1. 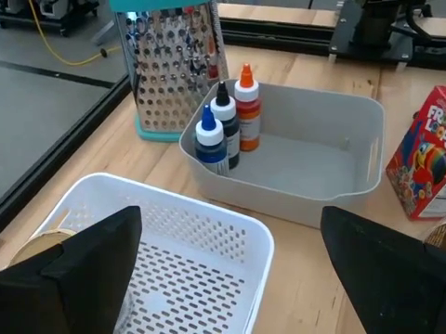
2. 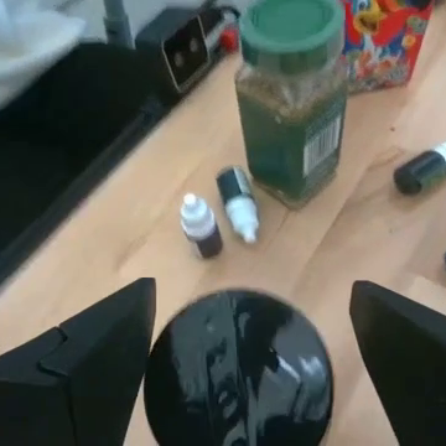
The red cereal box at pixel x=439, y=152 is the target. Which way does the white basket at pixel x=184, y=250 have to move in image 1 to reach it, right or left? right
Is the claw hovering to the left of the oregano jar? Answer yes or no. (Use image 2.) yes
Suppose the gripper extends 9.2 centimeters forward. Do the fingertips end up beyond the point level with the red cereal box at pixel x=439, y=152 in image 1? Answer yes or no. no
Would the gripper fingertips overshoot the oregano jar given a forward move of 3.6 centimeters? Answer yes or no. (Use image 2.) no
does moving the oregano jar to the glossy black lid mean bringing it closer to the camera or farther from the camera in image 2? closer
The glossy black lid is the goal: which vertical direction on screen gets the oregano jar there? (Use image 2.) down
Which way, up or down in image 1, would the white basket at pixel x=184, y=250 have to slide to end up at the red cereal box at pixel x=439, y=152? up
